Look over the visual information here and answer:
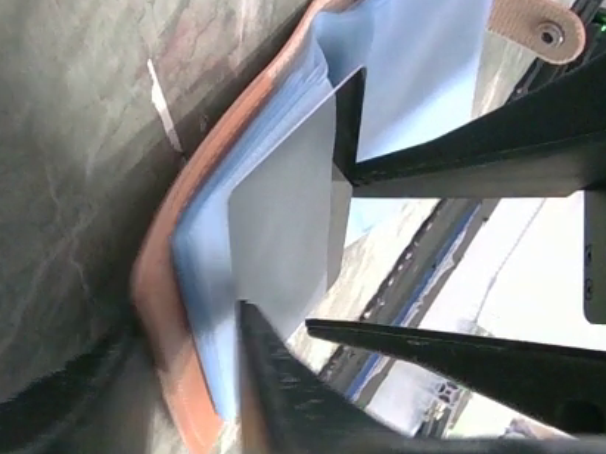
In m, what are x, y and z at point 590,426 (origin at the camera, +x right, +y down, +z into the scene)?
(0.057, 0.040, 0.134)

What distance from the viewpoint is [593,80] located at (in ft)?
0.463

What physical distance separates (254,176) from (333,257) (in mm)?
70

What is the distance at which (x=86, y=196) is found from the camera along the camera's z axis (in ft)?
0.378

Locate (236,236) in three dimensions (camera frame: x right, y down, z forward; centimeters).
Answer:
(-1.5, 0.2, 14.2)

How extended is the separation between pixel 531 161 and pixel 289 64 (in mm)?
60

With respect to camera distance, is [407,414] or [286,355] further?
[407,414]

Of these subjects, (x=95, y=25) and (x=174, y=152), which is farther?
(x=174, y=152)

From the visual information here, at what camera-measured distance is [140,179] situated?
0.128 meters

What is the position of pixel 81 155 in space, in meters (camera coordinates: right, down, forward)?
(-0.039, -0.013, 0.110)

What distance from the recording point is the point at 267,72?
5.44 inches

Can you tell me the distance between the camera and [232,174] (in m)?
0.129

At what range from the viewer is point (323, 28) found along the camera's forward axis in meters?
0.153

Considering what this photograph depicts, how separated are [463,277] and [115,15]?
46.7 centimetres

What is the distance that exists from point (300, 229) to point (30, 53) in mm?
93

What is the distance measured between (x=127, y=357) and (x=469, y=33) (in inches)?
5.66

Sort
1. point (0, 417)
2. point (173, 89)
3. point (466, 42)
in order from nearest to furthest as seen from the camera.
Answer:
point (0, 417) → point (173, 89) → point (466, 42)

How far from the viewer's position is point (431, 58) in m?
0.186

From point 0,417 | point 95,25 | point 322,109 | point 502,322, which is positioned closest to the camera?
point 0,417

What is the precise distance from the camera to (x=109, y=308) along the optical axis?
0.451 ft

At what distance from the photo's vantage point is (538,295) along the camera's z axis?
2.582 feet

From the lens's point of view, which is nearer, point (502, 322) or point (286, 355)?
point (286, 355)

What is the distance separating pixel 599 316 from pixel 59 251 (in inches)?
5.78
